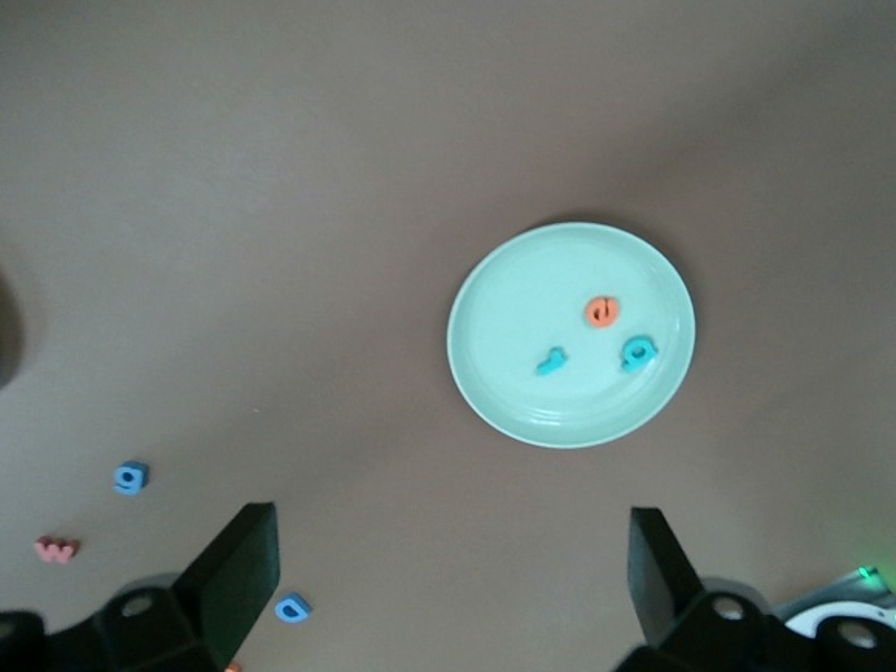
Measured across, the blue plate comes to 19.7 centimeters.
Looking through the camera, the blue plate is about 51.3 centimeters away.
